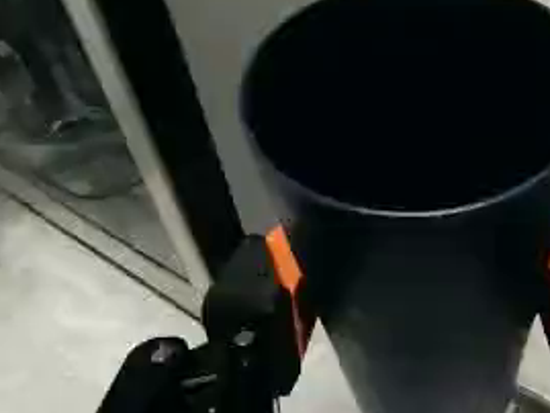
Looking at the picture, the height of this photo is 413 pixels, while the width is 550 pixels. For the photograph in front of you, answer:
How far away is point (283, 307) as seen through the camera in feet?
0.458

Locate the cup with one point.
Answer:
(426, 309)

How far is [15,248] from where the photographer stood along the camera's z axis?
52.9cm

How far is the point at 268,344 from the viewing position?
0.136m

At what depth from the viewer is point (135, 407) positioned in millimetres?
127

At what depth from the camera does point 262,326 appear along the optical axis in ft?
0.441

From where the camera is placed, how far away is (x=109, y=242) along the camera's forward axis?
0.416 meters

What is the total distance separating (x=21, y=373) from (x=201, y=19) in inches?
11.71

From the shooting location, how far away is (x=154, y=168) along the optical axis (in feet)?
0.885

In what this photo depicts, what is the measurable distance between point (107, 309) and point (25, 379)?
6.1cm

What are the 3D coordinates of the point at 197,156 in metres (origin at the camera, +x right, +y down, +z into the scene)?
(-0.038, -0.027, 0.274)

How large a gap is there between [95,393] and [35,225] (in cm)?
21.5

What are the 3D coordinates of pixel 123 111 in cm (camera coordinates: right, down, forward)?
(-6.8, -4.6, 25.4)

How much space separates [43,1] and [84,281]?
271 millimetres

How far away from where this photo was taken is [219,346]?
13.6 cm
